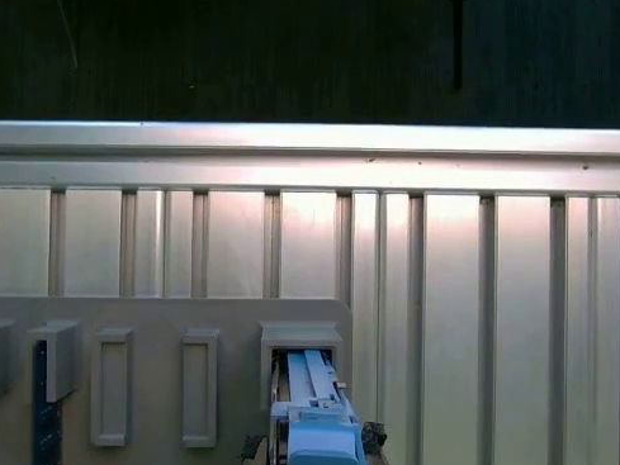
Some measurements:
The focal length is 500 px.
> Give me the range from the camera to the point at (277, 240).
Around 27.7 cm
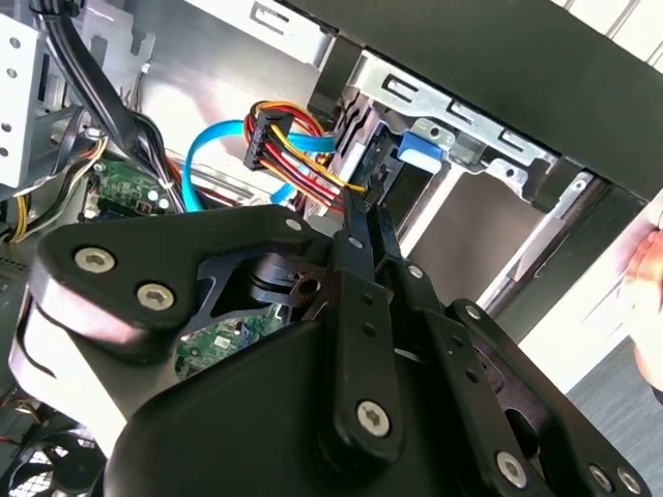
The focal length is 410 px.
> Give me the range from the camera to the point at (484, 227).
Around 23.6 cm
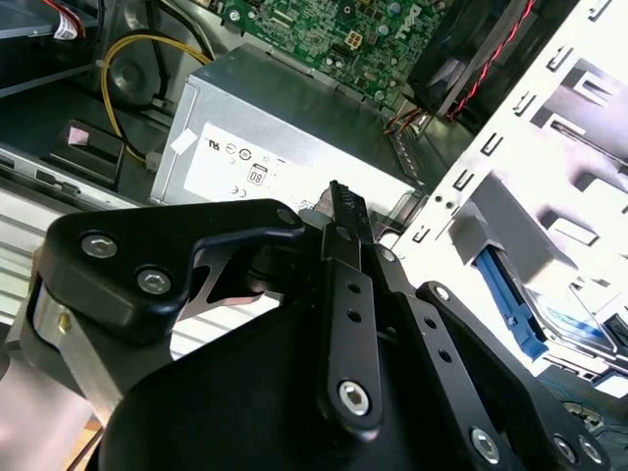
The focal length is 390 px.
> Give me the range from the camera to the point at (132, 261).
Around 7.5 cm
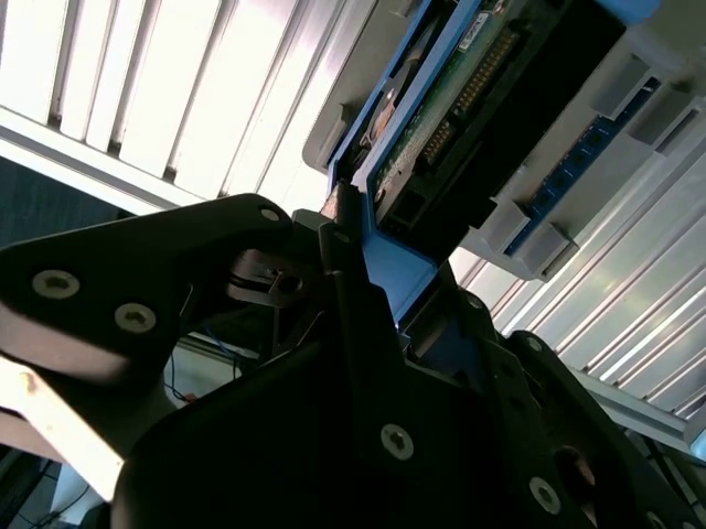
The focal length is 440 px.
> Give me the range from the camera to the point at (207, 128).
Around 29.3 cm
